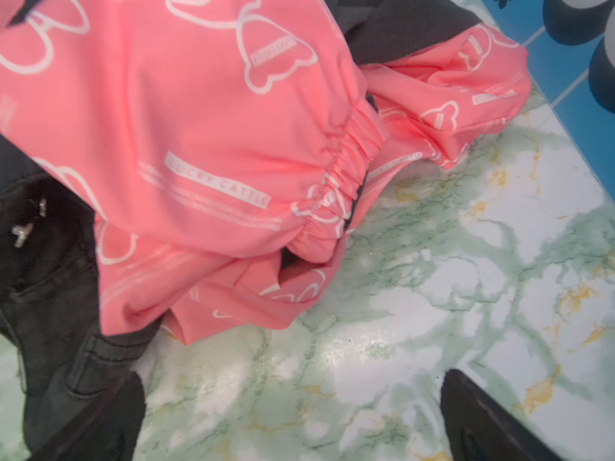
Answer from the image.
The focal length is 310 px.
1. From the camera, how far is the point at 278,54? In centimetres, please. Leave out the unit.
11.5
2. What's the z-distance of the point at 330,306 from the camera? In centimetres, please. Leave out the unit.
21.6
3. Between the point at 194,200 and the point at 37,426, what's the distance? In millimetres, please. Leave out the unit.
158
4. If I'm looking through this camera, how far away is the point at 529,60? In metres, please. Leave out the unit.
0.344
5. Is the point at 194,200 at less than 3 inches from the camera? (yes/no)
No
